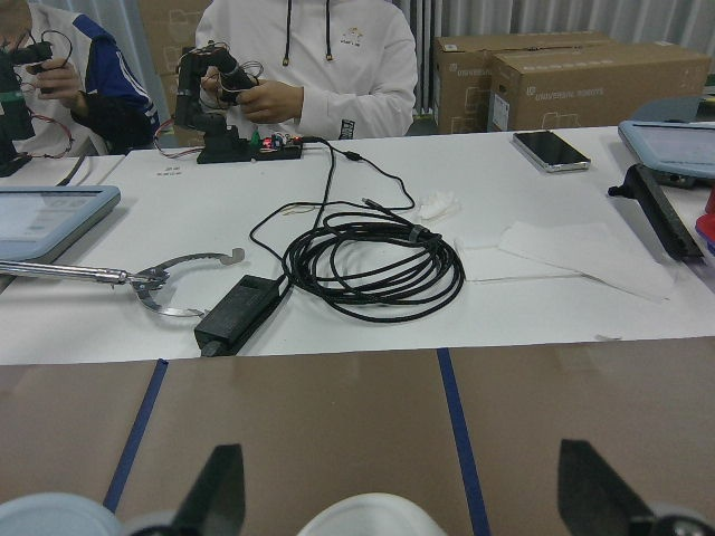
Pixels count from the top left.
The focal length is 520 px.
Depth of the point at (670, 206) from the viewer? 69.7 cm or so.
What's the distance to the point at (270, 118) from the camera position? Its depth is about 113.9 cm.
Estimate how far the point at (446, 394) lies from the point at (364, 19) in the physical scene. That's roughly 109.4 cm.
Give the 3D distance separating the point at (270, 118) and the point at (450, 446). Around 93.4 cm.
I need to know: is the point at (364, 19) over 57 cm from the camera? Yes.
For the point at (239, 59) and the point at (446, 394), which is farther from the camera? the point at (239, 59)
